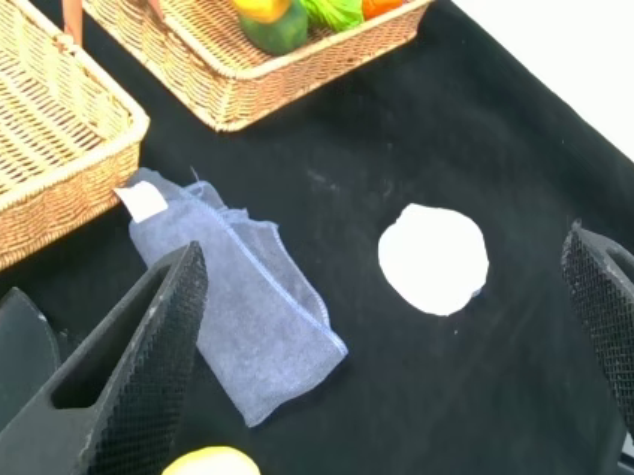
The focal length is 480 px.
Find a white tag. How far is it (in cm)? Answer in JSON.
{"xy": [142, 200], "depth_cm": 35.4}
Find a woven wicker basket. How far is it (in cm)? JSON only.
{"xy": [6, 120], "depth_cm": 36.8}
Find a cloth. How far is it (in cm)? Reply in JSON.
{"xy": [272, 350], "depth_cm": 33.8}
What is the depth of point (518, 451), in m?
0.403
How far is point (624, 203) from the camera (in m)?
0.670
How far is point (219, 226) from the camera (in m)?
0.371
